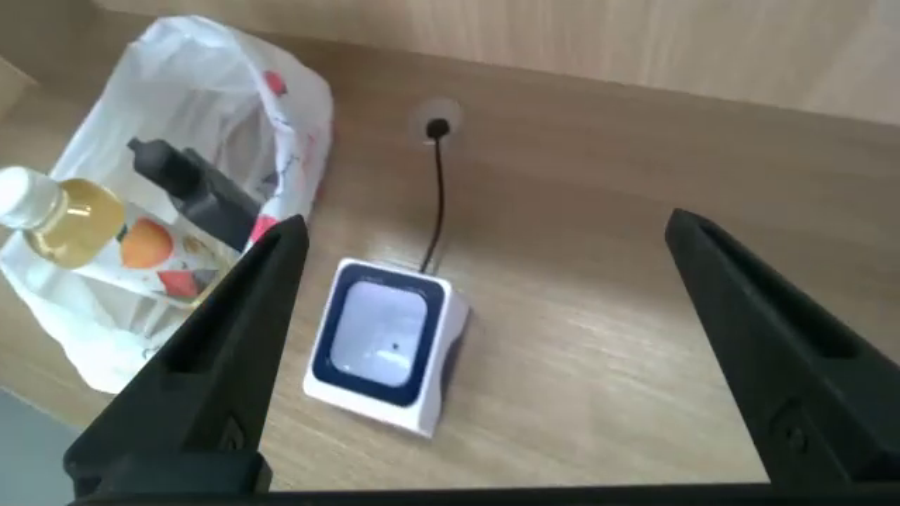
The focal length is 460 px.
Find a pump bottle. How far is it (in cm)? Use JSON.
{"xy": [197, 190], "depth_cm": 37.9}
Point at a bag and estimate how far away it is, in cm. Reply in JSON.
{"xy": [85, 338], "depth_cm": 37.5}
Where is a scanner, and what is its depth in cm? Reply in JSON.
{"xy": [383, 338], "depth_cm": 33.5}
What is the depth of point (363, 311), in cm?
34.5
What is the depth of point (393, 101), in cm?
50.7
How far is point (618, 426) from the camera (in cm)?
33.4
